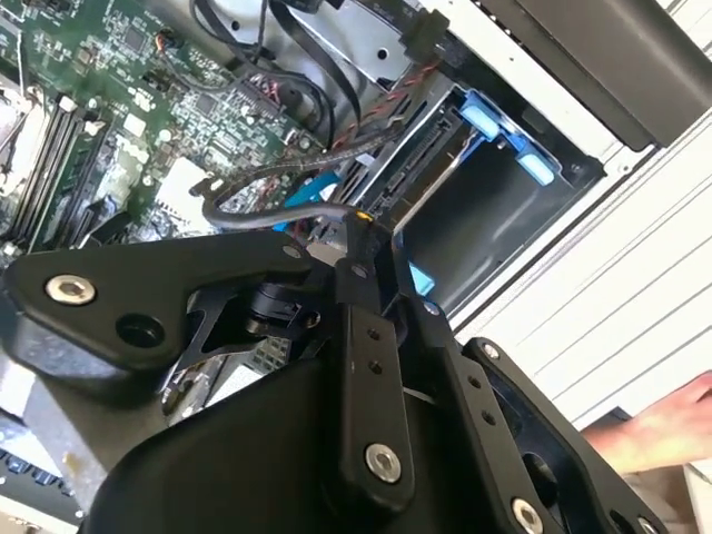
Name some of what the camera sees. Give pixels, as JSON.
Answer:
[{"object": "black disk wire", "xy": [278, 218]}]

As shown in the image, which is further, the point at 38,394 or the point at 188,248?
the point at 188,248

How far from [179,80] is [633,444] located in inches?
26.98

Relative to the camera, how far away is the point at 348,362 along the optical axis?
82mm

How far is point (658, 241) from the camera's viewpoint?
349mm

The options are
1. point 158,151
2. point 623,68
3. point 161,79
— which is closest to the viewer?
point 623,68

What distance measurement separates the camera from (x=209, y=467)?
6.0 cm

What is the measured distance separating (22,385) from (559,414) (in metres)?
0.107

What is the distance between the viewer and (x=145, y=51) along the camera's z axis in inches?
11.73

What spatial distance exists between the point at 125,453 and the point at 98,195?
0.345 m

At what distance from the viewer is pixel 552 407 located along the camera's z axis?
0.105 metres

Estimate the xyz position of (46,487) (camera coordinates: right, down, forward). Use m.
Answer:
(-0.236, 0.170, 0.333)

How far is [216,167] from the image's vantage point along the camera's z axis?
1.088 feet

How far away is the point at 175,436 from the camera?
63mm

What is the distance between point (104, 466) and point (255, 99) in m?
0.285

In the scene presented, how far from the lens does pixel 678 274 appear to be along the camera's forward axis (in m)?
0.362

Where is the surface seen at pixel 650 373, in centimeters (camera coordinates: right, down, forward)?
(28.3, 10.3, 41.7)

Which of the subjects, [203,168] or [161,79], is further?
[203,168]
